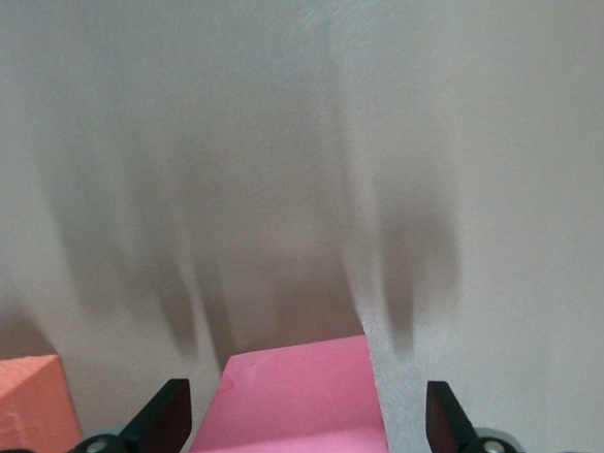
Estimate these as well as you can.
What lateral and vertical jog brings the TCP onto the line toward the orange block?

Left by 4.2 in, down by 0.0 in.

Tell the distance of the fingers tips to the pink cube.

Around 1.9 in.

